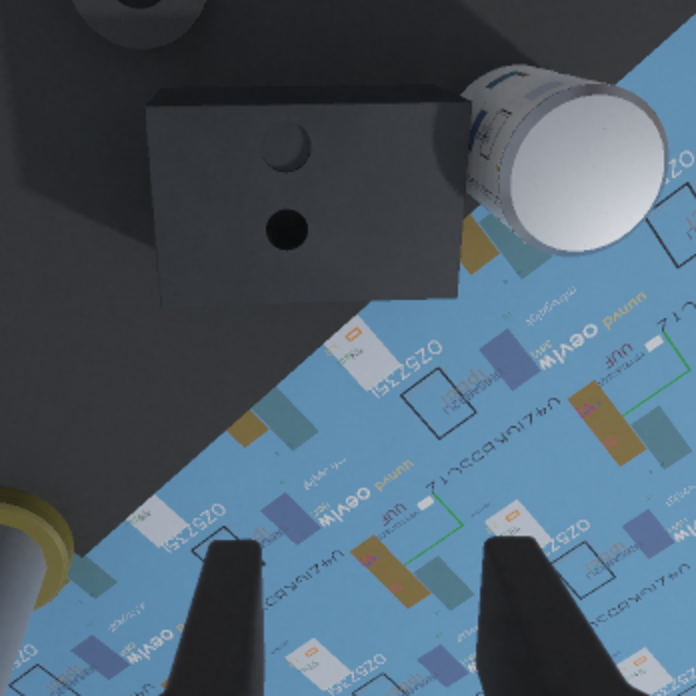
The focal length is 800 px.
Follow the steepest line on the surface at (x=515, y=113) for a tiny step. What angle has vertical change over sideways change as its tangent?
about 89 deg
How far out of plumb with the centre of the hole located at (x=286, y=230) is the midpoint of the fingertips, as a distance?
about 19 millimetres
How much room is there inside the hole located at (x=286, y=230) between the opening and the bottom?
about 37 millimetres
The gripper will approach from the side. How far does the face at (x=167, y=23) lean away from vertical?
about 90 deg
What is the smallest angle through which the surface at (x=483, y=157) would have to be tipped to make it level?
about 90 deg
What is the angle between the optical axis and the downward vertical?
about 25 deg
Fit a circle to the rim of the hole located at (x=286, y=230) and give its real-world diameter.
about 20 millimetres
